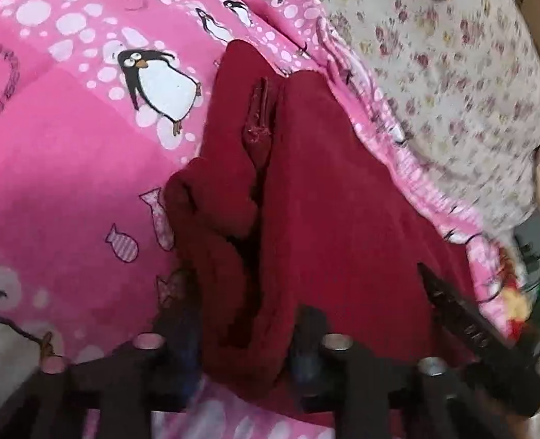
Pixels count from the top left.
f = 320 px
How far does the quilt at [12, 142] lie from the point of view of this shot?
0.082 meters
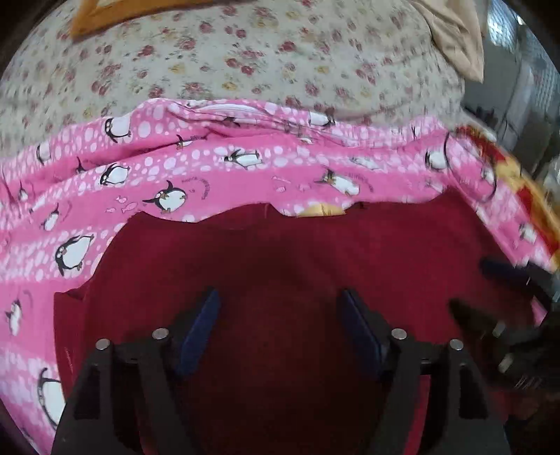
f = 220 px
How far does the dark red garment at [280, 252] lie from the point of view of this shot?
0.133 meters
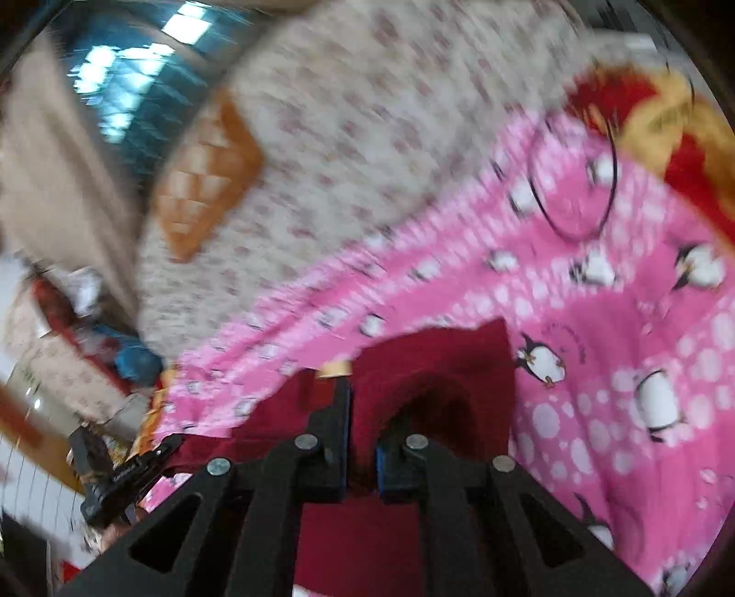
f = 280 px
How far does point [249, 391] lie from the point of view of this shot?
0.508 meters
